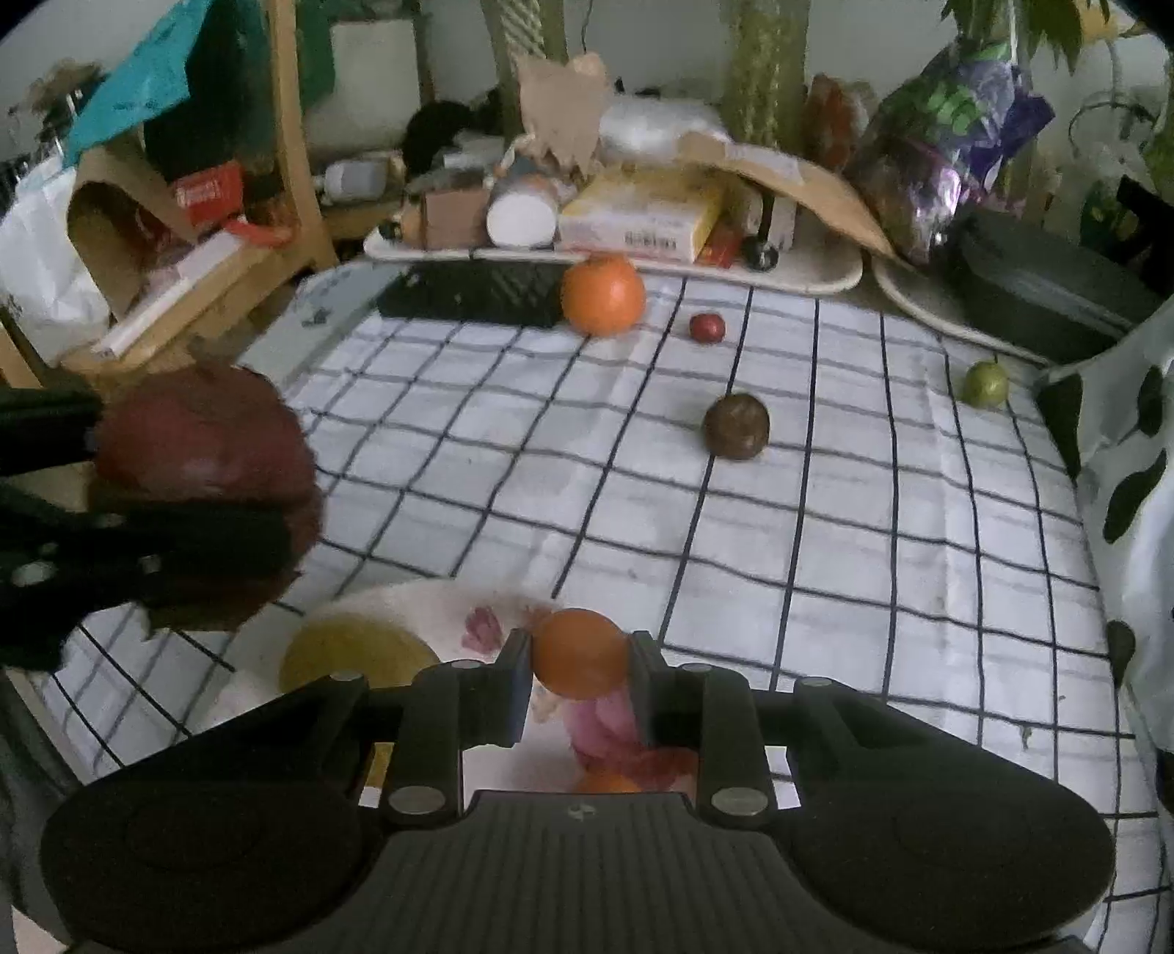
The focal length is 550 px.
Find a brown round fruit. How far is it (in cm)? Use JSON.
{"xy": [736, 426], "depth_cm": 24.7}
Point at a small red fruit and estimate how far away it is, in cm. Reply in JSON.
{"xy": [706, 327], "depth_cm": 30.6}
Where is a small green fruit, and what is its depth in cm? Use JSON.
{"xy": [985, 384], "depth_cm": 25.0}
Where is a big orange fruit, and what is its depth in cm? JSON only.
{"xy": [604, 294], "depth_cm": 29.8}
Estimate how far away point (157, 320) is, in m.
0.527
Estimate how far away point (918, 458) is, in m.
0.245
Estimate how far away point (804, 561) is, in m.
0.219
